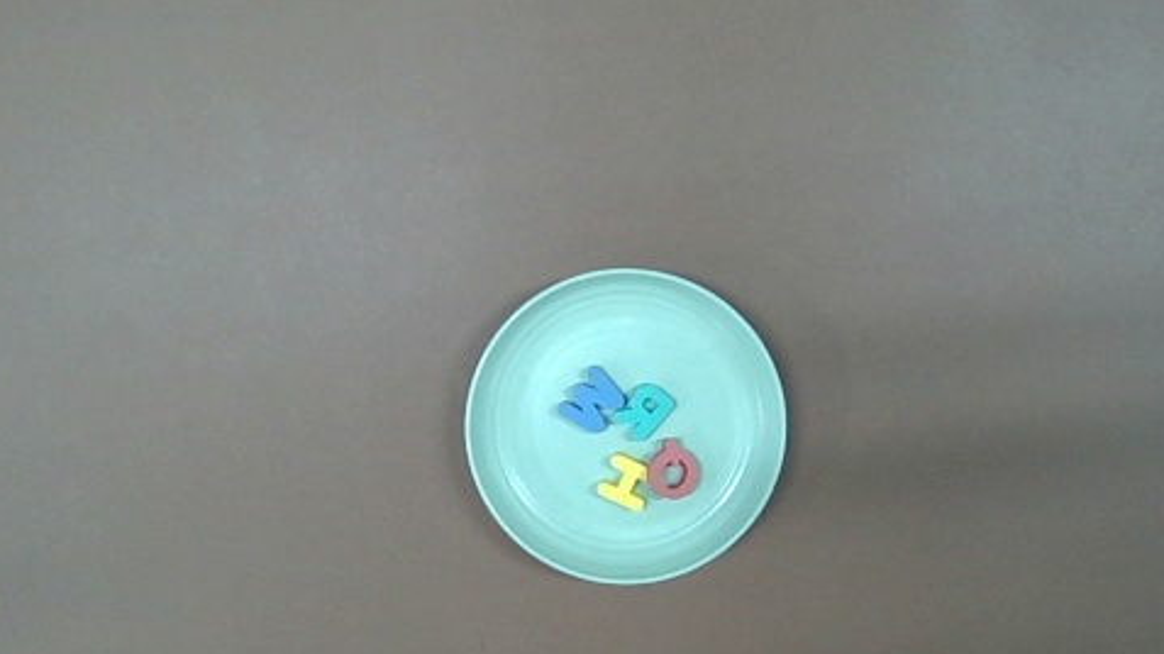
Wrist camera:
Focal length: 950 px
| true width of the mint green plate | 7.8 in |
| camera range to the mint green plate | 23.7 in |
